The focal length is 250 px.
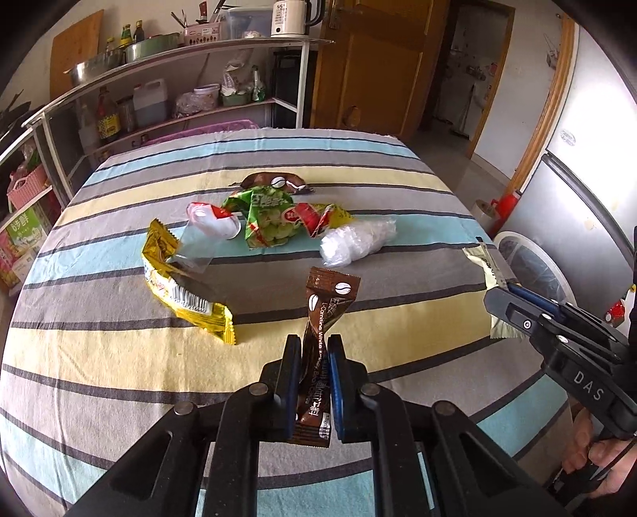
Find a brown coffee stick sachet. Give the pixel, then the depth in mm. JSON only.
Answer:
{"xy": [323, 319], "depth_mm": 114}

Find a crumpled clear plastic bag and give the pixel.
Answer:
(355, 241)

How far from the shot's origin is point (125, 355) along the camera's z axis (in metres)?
0.124

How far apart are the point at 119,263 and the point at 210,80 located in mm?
1223

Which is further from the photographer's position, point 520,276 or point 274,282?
point 520,276

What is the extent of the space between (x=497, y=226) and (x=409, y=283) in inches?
38.15

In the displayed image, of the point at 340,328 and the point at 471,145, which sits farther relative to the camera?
the point at 471,145

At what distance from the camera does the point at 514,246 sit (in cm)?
35.3

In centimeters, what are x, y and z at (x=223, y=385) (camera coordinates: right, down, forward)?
(-5.4, 6.3, 12.6)

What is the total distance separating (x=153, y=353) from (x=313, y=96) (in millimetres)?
1210

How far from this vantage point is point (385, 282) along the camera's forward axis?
18.5 cm

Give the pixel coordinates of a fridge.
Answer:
[589,187]

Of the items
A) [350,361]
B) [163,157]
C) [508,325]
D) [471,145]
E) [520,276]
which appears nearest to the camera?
[350,361]

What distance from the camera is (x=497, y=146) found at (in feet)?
5.364

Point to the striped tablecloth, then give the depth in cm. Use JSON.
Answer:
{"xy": [120, 369], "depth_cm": 11.7}

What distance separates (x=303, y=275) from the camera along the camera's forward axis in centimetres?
18.2

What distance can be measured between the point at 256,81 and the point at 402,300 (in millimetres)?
1207

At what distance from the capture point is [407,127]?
4.188ft

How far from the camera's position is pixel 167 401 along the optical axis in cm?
11.3

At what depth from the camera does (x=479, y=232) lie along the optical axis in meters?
0.248

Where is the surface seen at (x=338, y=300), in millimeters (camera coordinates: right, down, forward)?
(11, 11, 119)

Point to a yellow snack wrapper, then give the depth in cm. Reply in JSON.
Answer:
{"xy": [181, 292], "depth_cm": 13.0}
